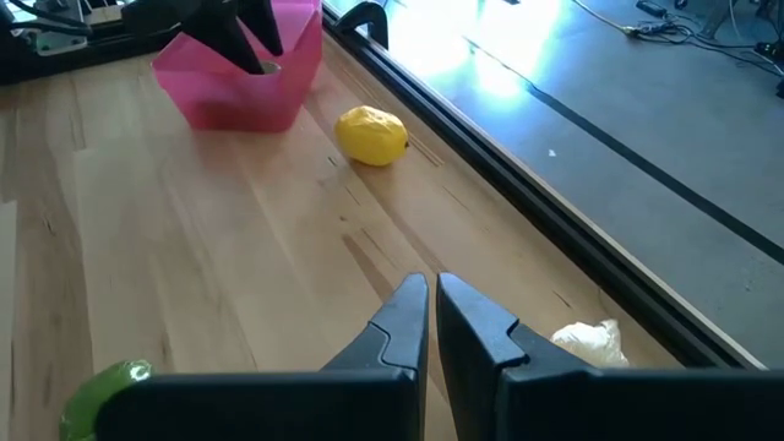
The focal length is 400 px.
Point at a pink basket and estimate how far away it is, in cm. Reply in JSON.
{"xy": [227, 99], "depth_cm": 37.0}
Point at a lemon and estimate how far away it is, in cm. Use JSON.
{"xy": [371, 134], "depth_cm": 33.8}
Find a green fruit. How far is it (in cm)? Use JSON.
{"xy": [126, 373], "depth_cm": 20.6}
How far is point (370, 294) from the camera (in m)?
0.281
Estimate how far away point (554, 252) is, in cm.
30.6
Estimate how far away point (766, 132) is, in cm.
182.6
